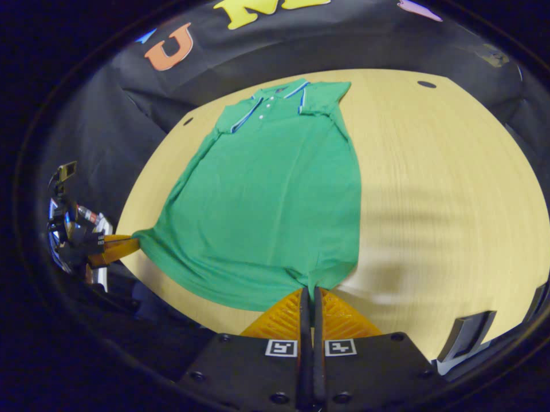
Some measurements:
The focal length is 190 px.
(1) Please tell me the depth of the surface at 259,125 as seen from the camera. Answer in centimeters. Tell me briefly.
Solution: The surface at 259,125 lies at roughly 35.5 cm from the camera.
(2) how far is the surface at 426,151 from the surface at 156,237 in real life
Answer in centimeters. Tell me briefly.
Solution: The estimated distance from the surface at 426,151 to the surface at 156,237 is 47.7 cm.
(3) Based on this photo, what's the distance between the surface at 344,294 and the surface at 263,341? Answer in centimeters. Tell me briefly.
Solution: The surface at 263,341 lies at a distance from the surface at 344,294 of about 11.4 cm.
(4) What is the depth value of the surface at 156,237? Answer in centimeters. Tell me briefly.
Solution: From the lens, the surface at 156,237 is about 29.9 cm away.
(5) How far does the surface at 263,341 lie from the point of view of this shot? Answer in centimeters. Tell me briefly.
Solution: Along the camera's viewing axis, the surface at 263,341 is 6.2 cm out.
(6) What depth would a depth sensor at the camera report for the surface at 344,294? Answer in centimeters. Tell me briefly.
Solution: The surface at 344,294 is at a depth of 14.6 cm.
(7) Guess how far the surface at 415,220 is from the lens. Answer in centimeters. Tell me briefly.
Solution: The surface at 415,220 lies at roughly 14.8 cm from the camera.
